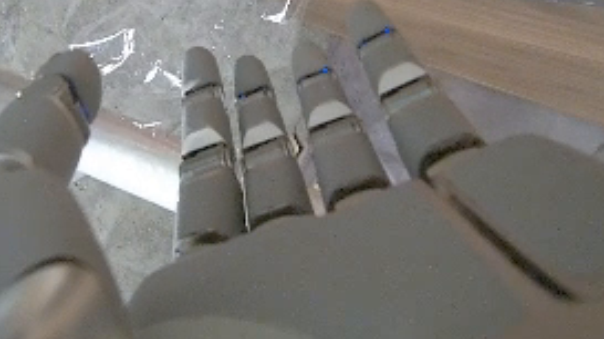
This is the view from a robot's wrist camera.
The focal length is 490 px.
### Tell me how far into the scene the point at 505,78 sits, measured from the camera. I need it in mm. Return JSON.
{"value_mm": 619}

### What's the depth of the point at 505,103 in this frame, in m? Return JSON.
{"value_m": 0.669}

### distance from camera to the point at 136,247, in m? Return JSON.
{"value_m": 1.032}

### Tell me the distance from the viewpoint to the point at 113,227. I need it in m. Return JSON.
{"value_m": 0.994}

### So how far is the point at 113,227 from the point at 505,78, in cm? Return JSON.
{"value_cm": 75.8}

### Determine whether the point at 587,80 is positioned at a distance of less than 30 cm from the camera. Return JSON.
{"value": false}

